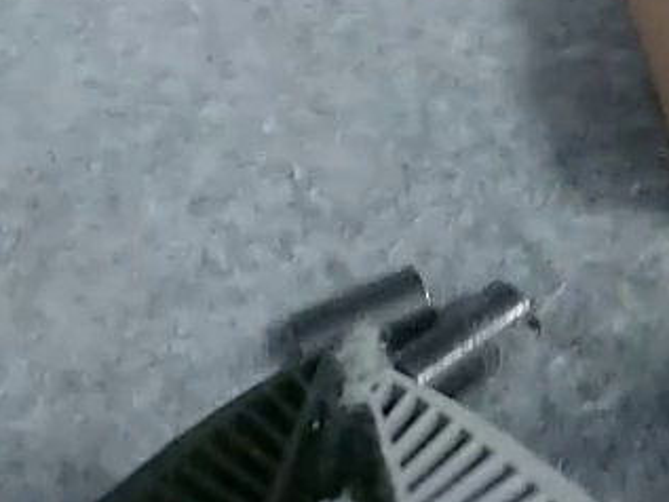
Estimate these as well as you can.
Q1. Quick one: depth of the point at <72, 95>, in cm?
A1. 32.2 cm.

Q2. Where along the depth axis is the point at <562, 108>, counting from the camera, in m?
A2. 0.277 m.

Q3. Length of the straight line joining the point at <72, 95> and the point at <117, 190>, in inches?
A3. 2.0 in.

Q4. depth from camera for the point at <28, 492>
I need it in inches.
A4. 9.2 in.

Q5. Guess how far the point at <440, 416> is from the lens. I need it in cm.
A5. 11.5 cm.

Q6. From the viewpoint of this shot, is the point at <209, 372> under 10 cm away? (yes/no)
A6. No.

